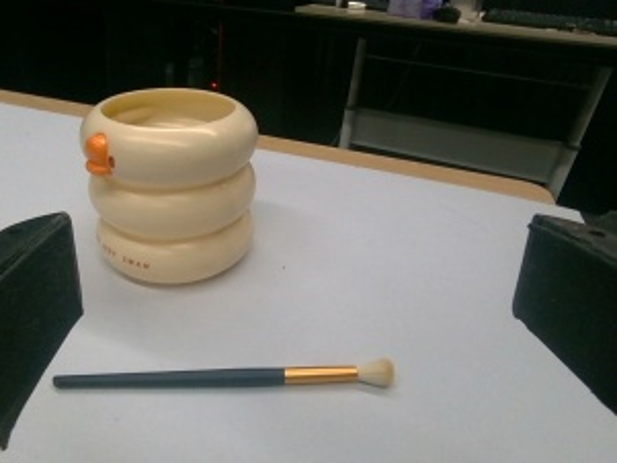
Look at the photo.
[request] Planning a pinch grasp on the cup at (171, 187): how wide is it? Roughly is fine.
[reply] Approx. 10cm.
